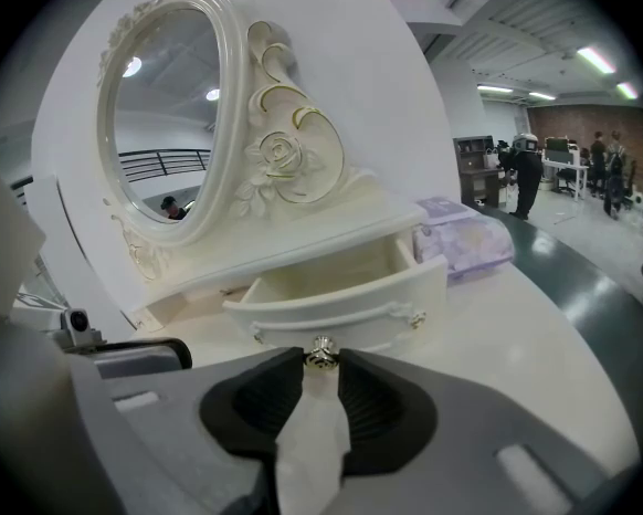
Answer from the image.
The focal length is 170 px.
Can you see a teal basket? no
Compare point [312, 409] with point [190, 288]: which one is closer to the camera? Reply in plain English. I'd say point [312, 409].
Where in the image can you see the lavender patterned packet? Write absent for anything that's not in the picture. [462, 241]
